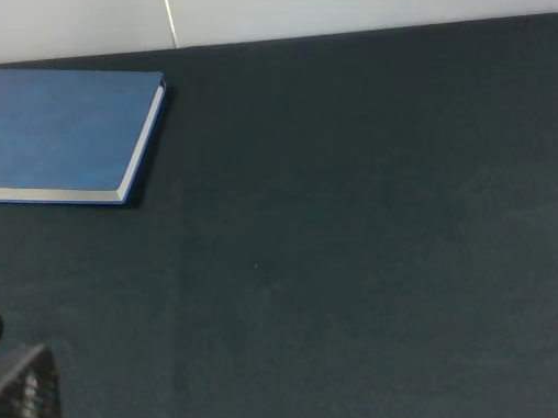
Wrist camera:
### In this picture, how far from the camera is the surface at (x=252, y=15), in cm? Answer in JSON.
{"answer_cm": 63.0}

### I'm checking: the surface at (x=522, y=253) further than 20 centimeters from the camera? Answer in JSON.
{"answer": true}

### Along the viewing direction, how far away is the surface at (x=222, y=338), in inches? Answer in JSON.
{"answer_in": 16.4}

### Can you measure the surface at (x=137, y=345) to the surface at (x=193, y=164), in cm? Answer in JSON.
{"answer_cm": 16.4}

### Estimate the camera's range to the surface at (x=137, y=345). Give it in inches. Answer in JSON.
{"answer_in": 16.5}

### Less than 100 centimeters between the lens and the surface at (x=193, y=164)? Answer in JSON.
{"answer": true}

